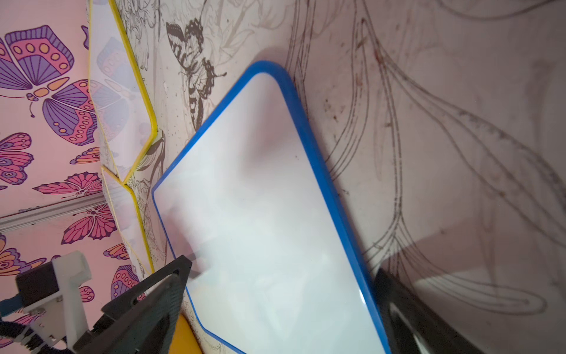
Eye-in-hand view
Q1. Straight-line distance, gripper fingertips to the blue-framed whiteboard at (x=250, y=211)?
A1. 0.060 m.

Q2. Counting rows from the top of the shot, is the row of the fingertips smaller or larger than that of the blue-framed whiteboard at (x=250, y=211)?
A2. Larger.

